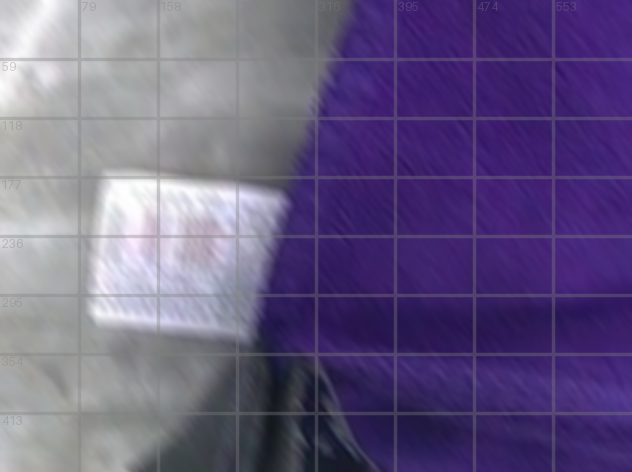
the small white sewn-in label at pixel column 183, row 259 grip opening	24mm
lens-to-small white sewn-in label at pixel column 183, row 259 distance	152mm
